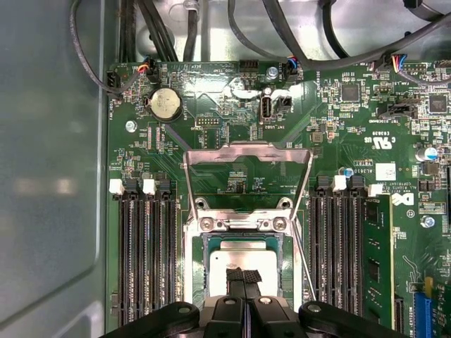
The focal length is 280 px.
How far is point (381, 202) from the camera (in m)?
0.157
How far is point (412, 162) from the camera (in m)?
0.182
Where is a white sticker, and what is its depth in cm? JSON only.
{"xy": [385, 170], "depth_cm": 18.2}
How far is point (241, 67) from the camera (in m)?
0.183
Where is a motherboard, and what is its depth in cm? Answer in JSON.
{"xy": [331, 225], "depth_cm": 17.9}
